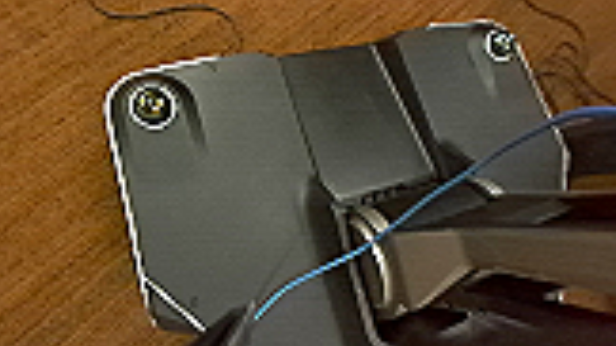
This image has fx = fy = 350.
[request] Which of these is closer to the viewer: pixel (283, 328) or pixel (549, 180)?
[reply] Pixel (283, 328).
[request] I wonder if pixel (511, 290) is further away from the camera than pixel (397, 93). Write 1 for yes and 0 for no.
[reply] 0
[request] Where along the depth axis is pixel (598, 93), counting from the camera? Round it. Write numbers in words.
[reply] One hundred three centimetres.
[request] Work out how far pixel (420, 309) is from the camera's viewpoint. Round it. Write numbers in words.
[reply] Thirty-eight centimetres.
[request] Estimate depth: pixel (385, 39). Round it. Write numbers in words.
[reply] Fifty-four centimetres.
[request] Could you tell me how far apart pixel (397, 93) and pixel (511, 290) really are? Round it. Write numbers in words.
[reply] Thirty-four centimetres.
